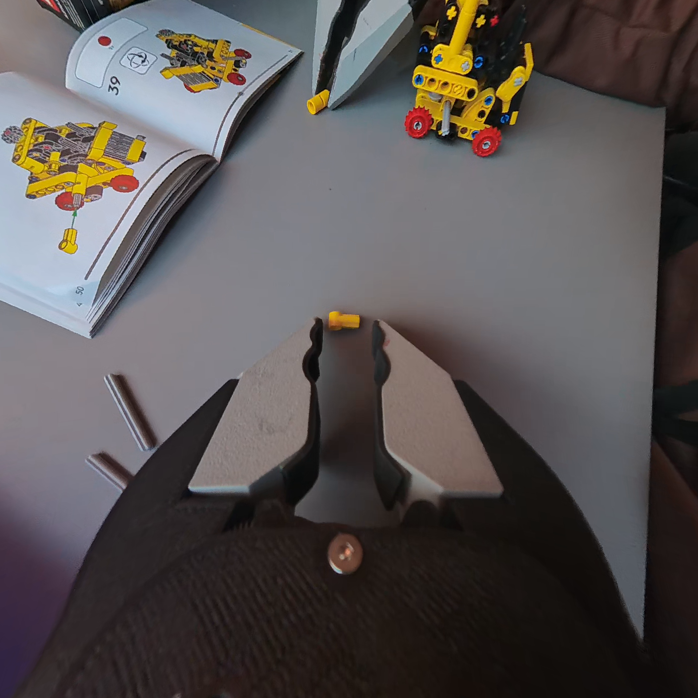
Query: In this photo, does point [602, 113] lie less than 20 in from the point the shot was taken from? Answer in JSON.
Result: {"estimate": true}
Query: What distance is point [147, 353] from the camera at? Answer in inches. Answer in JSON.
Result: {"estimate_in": 5.6}
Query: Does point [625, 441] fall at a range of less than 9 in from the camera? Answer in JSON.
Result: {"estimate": true}
